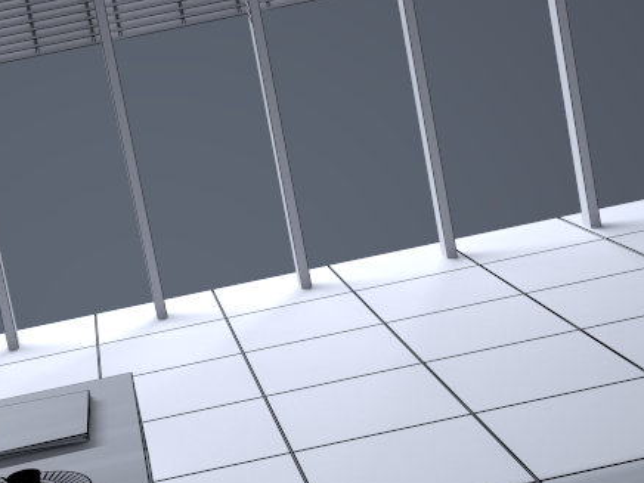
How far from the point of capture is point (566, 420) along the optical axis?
4205 millimetres

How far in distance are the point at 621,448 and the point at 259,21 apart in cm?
290

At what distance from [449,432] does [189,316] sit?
2182mm

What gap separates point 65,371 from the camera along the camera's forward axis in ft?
18.4

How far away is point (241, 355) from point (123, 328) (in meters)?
0.95

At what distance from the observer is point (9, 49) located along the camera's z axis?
597 cm

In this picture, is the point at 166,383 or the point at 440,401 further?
the point at 166,383

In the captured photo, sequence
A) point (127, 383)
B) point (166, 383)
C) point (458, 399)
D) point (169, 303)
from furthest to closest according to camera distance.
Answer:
point (169, 303)
point (166, 383)
point (458, 399)
point (127, 383)

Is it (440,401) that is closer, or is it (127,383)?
(127,383)

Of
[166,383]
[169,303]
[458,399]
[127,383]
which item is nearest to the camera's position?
[127,383]

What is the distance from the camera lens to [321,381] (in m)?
4.93

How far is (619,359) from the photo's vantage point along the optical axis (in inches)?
184

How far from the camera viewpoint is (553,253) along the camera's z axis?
620cm

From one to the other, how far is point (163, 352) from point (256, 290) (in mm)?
911

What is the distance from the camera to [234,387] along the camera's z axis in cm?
503

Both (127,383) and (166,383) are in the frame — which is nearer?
(127,383)

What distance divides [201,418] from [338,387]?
514 millimetres

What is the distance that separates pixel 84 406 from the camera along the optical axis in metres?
3.73

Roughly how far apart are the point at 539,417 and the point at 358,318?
1525 mm

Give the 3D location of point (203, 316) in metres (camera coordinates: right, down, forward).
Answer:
(-0.56, 0.35, 6.13)

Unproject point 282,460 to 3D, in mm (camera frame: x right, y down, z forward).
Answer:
(-131, 695, 4238)

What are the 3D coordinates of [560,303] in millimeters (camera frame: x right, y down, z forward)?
(943, 241, 5417)

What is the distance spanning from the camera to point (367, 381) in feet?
15.9
